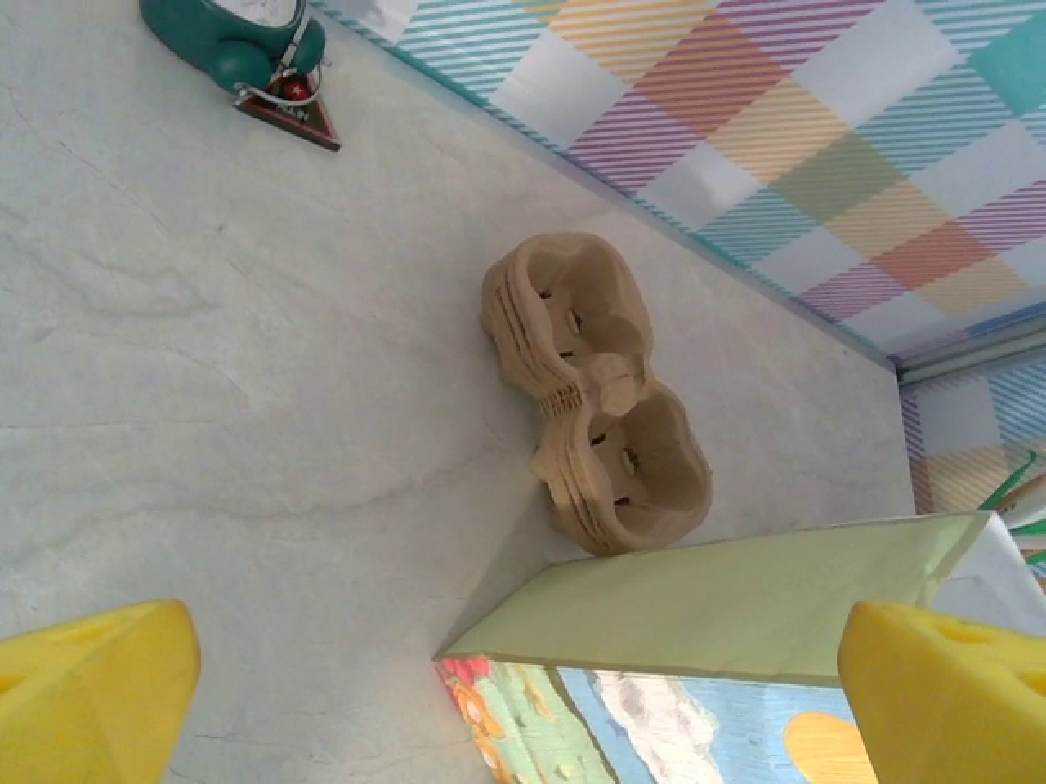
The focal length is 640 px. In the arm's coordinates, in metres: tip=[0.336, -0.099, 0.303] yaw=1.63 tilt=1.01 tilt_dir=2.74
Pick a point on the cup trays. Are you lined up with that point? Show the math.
Cup trays: at (597, 394)
Going straight down, the gripper lands at: (175, 660)
Offset right in the picture ≈ 0.203 m
Offset up in the picture ≈ 0.156 m
Picture right, in the arm's axes = (cos(yaw), sin(yaw)) = (cos(1.63), sin(1.63)) = (-0.059, 0.998)
Picture up, in the arm's axes = (-sin(yaw), cos(yaw)) = (-0.998, -0.059)
Move = offset right × picture right + offset up × picture up = 0.203 × (-0.059, 0.998) + 0.156 × (-0.998, -0.059) = (-0.168, 0.193) m
Target = tip + move = (0.336, -0.099) + (-0.168, 0.193) = (0.168, 0.094) m
Length of the move = √((-0.168)² + 0.193²) = 0.256 m
Lined up (within 0.02 m)? 0.256 ≥ 0.02, so no
